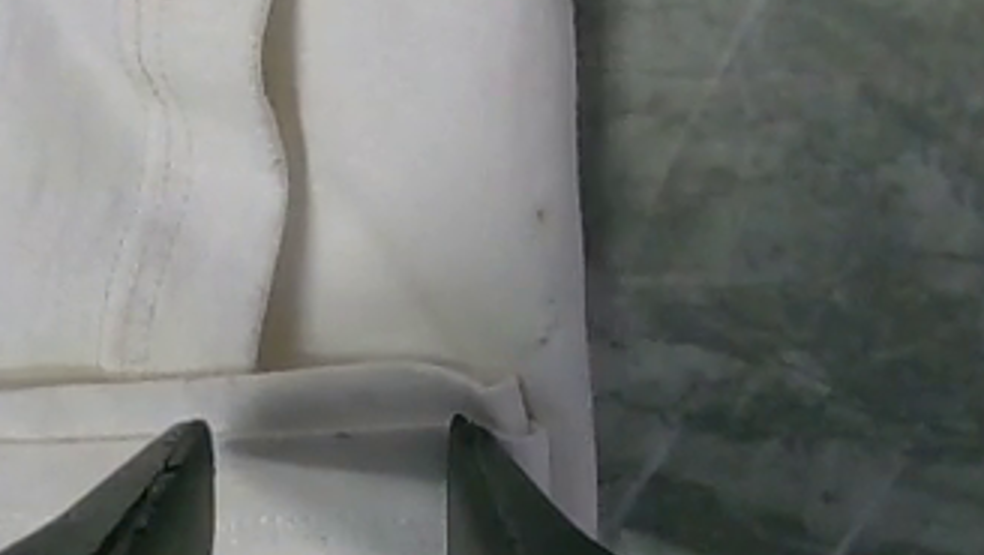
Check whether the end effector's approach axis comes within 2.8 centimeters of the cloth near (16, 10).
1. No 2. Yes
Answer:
1. No
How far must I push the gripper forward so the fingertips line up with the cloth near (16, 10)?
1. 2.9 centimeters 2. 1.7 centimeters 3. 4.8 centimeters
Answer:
3. 4.8 centimeters
